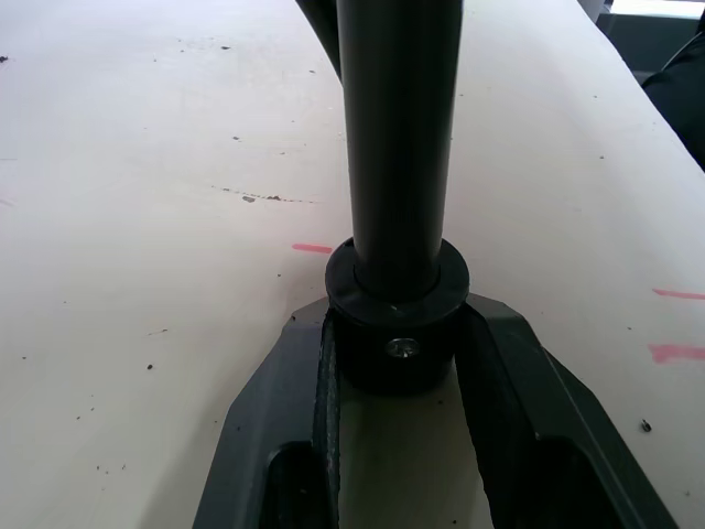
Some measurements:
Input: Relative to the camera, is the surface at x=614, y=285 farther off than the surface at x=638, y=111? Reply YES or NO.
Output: NO
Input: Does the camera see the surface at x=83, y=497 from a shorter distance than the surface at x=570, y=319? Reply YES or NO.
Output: YES
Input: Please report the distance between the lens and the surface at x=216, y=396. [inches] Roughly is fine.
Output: Relative to the camera, the surface at x=216, y=396 sits at a depth of 4 inches.
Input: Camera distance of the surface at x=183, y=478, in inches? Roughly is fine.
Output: The camera depth at the surface at x=183, y=478 is 3 inches.
